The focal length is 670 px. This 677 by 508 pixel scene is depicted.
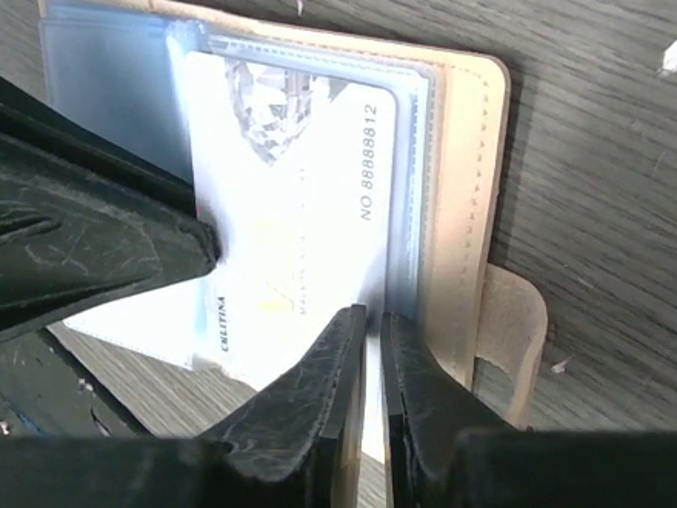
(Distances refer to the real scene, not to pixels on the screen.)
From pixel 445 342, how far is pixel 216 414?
4.28 inches

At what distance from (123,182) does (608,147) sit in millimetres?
113

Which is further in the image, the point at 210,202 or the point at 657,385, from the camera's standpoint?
the point at 210,202

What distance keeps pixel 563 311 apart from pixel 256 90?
0.08m

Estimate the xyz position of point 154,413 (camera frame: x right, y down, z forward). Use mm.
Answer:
(-68, 59, 252)

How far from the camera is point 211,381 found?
219mm

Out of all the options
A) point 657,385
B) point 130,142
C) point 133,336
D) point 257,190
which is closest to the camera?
point 657,385

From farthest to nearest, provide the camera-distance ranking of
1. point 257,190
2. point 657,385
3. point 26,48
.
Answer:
point 26,48 > point 257,190 > point 657,385

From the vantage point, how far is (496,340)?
0.445 feet

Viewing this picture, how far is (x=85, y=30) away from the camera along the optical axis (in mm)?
184

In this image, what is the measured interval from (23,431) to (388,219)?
27.9cm

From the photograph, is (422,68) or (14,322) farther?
(14,322)

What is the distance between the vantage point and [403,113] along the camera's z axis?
0.13 meters

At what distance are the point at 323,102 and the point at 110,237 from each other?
0.06 meters

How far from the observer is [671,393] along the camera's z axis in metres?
0.12

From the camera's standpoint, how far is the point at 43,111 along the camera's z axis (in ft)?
0.54

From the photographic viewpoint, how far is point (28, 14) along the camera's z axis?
0.740 ft

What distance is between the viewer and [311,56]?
14.1 cm

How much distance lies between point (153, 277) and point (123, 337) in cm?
5.7

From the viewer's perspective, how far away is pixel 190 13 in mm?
164

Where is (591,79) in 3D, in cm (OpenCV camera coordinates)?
(4.3, -3.0, 11.0)

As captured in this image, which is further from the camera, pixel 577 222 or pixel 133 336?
pixel 133 336

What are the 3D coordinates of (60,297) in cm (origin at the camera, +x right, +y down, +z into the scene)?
(-6.8, 1.1, 16.8)
